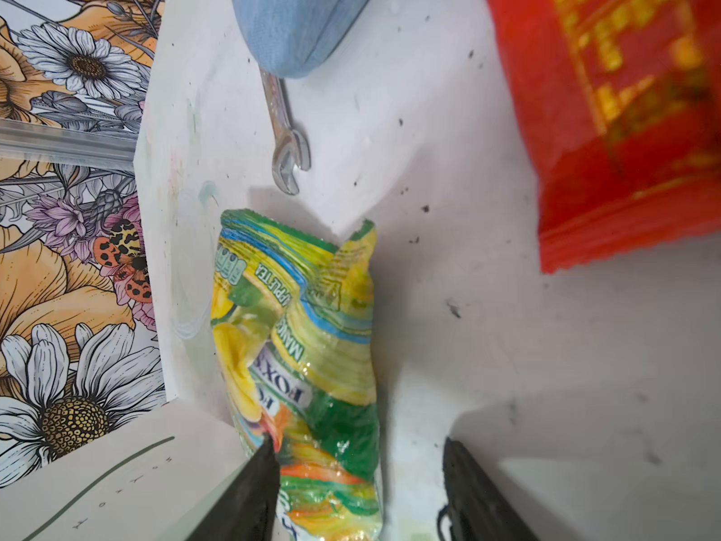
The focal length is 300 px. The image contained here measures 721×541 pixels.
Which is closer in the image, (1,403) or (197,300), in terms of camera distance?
(197,300)

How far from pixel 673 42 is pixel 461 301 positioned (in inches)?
2.42

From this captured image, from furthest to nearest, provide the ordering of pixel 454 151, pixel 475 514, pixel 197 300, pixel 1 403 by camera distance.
pixel 1 403 > pixel 197 300 > pixel 454 151 > pixel 475 514

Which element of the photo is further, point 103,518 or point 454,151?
point 103,518

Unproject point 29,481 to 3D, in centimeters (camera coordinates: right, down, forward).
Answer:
(-20.9, 12.4, 18.4)

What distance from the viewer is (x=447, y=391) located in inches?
3.77

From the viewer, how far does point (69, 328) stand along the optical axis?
1.676ft

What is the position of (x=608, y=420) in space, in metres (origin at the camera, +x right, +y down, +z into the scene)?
(0.055, 0.031, 0.065)

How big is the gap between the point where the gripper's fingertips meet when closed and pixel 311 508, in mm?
41

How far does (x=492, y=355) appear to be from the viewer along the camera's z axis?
0.276 feet

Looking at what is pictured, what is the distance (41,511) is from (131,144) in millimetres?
602

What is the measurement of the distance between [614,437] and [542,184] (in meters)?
0.054

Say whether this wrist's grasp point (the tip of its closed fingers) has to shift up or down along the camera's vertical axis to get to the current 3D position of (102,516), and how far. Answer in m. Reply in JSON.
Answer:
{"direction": "down", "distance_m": 0.074}

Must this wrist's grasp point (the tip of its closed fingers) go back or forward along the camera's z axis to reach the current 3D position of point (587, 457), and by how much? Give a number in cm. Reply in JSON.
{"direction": "back", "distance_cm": 2.3}

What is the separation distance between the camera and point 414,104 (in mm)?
98

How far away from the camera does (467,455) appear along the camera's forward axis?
0.078m

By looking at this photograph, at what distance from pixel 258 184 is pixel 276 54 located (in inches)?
3.31

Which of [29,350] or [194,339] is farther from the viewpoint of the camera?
[29,350]

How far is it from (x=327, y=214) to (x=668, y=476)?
4.93 inches

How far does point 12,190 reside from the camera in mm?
498

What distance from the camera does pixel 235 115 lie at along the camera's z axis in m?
0.203

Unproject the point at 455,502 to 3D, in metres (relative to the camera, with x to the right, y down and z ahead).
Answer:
(0.025, 0.057, 0.077)

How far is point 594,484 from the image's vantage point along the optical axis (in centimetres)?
6.8

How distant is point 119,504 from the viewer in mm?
171

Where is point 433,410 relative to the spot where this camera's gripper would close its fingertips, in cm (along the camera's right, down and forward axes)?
(2.6, -1.1, 0.8)

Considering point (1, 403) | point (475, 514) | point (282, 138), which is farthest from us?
point (1, 403)
